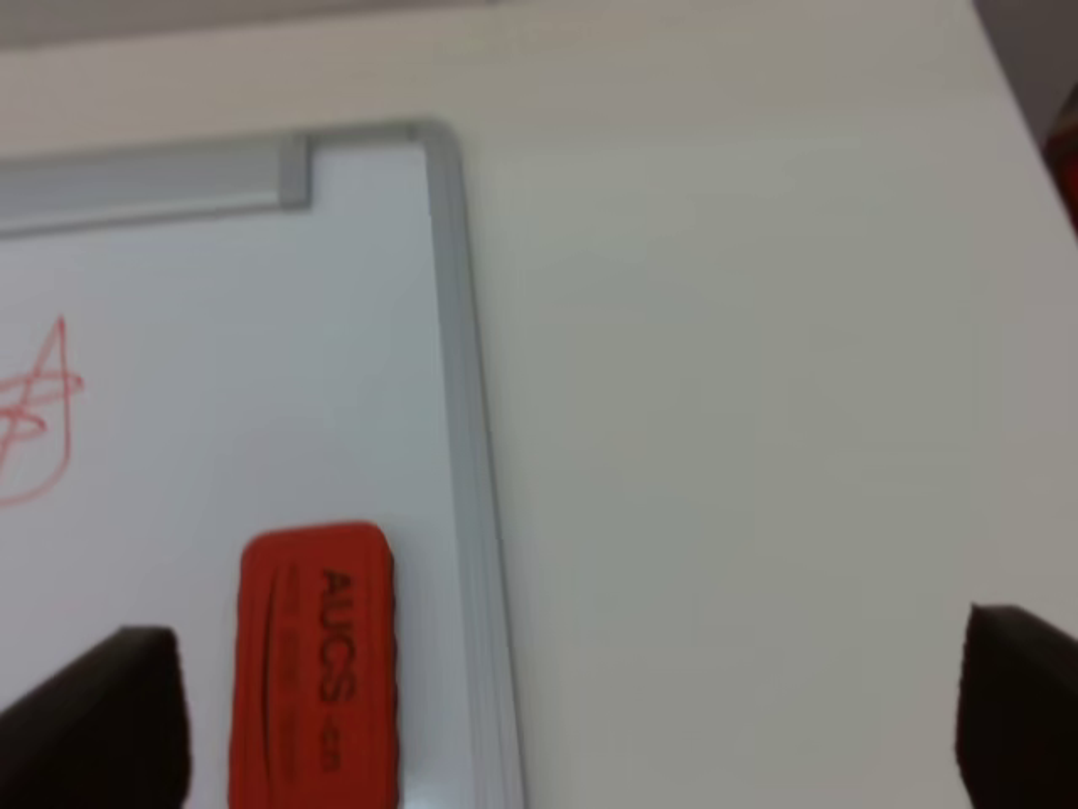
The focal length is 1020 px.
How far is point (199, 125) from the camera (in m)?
0.502
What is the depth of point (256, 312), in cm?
45.4
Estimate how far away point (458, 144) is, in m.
0.497
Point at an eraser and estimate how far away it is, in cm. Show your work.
Pixel: (319, 661)
Edges: (234, 665), (394, 665)
Apparent span = 394 - 234 = 160 px
True span ≈ 5.5 cm
Depth = focal length · true span / apparent span = 1020 · 5.5 / 160 = 35.1 cm
